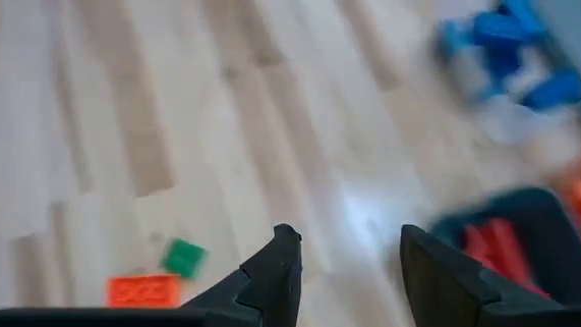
Which side of the image has the green block at (185, 256) in it, right or left?
left
From the camera's view, which of the two is not the leftmost: the blue block at (500, 32) or the green block at (185, 256)?
the blue block
Pushing it away from the image centre, which direction does the blue block at (500, 32) go: right or left?
right
Would a gripper nudging the orange block at (150, 290) straight to the image's closest side edge push it left or right?
left
Would nudging the orange block at (150, 290) a little to the right in the camera's view make the gap between the orange block at (150, 290) and the gripper smaller or larger?
smaller
